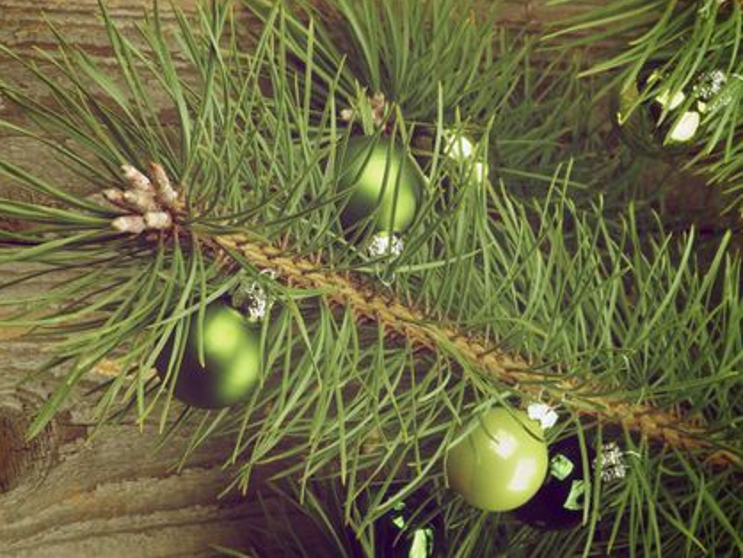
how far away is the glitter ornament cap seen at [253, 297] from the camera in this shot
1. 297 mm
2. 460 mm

2

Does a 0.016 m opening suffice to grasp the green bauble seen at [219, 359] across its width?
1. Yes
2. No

2

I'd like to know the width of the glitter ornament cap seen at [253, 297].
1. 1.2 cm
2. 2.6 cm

1

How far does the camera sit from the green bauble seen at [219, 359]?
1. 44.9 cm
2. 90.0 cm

1

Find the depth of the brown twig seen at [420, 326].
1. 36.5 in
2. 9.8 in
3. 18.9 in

3

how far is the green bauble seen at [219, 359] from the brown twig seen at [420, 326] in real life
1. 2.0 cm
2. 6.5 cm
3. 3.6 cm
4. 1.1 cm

2

